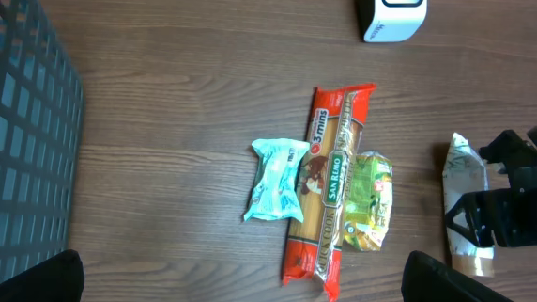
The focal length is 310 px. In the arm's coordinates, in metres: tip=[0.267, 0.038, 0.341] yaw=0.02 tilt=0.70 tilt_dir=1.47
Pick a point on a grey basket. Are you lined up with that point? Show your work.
Grey basket: at (9, 85)
Where the gripper would land if lowered vertically: (211, 242)
Error right in the picture ~ -0.178 m
Error up in the picture ~ 0.130 m
Picture right, in the arm's axes = (cos(yaw), sin(yaw)) = (cos(0.02), sin(0.02)) = (1.000, 0.020)
Picture up, in the arm's axes = (-sin(yaw), cos(yaw)) = (-0.020, 1.000)
Move = error right * picture right + error up * picture up = -0.178 * (1.000, 0.020) + 0.130 * (-0.020, 1.000) = (-0.181, 0.126) m
Goal = tip + move = (0.267, 0.038) + (-0.181, 0.126) = (0.086, 0.164) m
Distance to move = sqrt((-0.181)**2 + 0.126**2) = 0.221 m
Lined up (within 0.02 m)? 0.221 >= 0.02, so no
